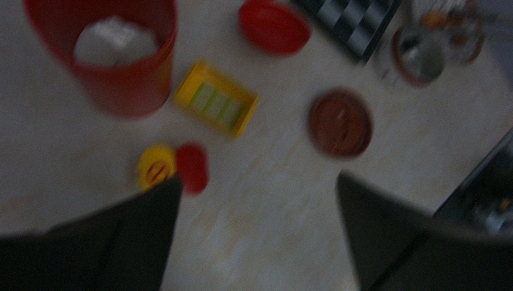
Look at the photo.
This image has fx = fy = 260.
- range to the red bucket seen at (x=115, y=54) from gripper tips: 25.2 centimetres
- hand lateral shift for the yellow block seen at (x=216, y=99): 6.4 centimetres to the left
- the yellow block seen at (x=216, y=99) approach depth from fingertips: 21.1 centimetres
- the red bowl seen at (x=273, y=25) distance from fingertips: 34.0 centimetres
